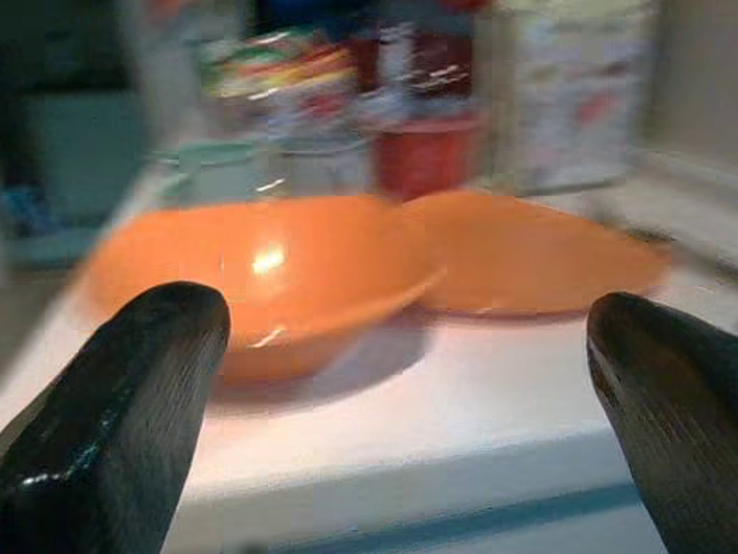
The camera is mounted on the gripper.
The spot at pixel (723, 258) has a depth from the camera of 40 cm.
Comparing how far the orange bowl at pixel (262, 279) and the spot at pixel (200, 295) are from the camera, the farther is the orange bowl at pixel (262, 279).
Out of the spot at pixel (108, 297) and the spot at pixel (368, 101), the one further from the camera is the spot at pixel (368, 101).
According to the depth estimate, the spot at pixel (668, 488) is 8 cm from the camera.
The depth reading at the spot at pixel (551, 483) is 24 cm.
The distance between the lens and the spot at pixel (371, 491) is 23 cm.
